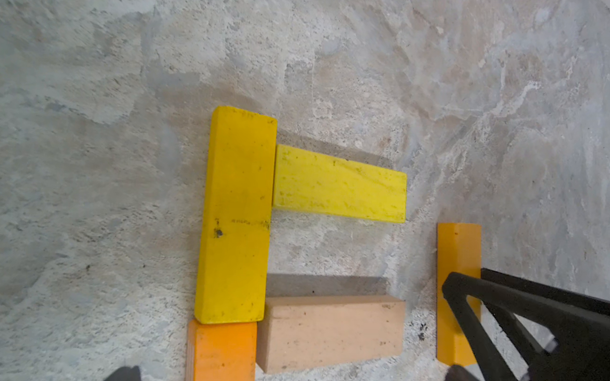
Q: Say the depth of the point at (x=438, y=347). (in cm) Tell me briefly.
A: Around 21.6 centimeters.
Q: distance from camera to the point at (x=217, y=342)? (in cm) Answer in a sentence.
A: The camera is 13.1 centimeters from the point at (x=217, y=342).
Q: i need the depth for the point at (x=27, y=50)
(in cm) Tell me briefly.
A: About 11.3 centimeters from the camera.
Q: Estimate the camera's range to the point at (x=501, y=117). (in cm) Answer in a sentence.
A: It's about 27.4 centimeters away.
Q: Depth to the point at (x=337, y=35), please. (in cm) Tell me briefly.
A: Approximately 18.9 centimeters.
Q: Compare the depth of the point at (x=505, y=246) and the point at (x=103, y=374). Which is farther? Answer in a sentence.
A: That would be the point at (x=505, y=246).
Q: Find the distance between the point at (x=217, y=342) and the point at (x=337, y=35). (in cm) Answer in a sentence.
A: I'd say 16.7 centimeters.
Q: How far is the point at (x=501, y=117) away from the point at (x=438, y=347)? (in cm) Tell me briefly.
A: Close to 18.3 centimeters.
